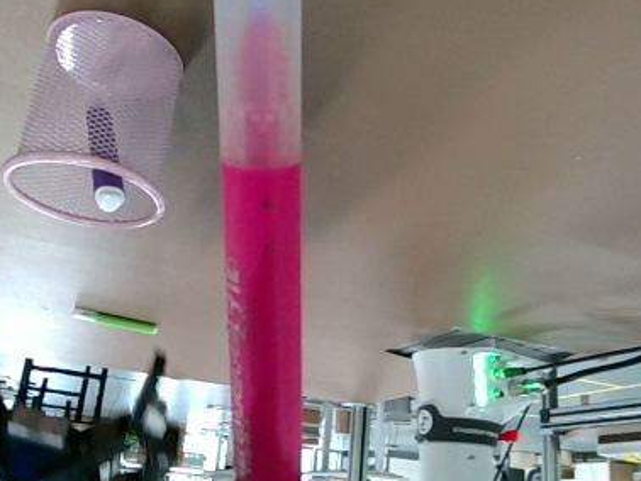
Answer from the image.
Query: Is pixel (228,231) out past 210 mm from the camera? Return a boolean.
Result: False
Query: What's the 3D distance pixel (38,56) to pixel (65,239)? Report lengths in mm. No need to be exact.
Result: 336 mm
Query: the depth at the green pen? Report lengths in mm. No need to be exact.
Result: 1021 mm
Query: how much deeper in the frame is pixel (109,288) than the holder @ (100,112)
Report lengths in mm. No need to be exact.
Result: 519 mm
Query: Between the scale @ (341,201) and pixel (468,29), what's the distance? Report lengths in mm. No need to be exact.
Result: I don't see a scale.
